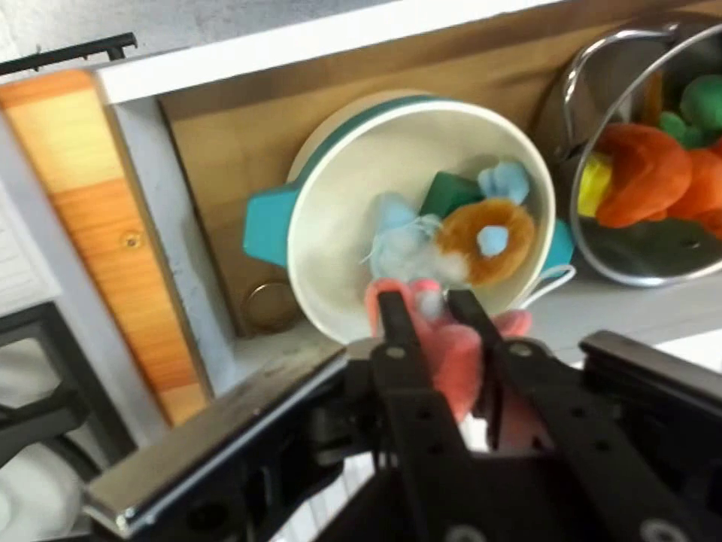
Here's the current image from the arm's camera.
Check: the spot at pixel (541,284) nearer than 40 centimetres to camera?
yes
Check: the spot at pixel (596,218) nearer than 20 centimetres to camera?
no
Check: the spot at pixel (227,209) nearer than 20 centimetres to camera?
no
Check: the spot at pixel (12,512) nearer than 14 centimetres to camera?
no
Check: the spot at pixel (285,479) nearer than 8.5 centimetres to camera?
no
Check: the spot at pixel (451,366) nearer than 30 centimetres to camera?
yes
